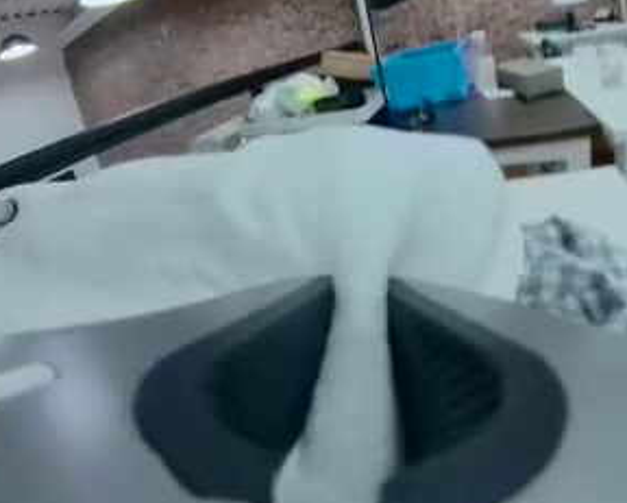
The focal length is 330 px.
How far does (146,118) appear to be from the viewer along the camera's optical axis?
1.003 meters

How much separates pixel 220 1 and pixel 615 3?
12.470 feet

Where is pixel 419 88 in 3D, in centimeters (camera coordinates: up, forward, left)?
(48.0, 87.4, -32.2)

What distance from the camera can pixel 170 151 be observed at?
15.084 ft

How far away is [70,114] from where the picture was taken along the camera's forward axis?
16.710 ft

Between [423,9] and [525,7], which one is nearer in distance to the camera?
[525,7]

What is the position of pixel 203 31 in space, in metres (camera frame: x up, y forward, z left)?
(2.402, 3.141, 1.371)

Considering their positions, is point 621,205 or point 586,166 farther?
point 586,166

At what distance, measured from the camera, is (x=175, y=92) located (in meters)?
3.893

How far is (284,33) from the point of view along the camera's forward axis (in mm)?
2747

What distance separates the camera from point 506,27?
1.869 meters

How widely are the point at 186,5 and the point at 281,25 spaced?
1412 mm

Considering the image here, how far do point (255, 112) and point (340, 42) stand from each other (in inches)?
91.87

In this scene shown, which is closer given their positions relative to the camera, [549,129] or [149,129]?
[549,129]

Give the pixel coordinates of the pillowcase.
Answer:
(336, 449)

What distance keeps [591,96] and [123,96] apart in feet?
18.880

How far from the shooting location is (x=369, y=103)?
0.716 m

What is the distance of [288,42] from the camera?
278.1cm
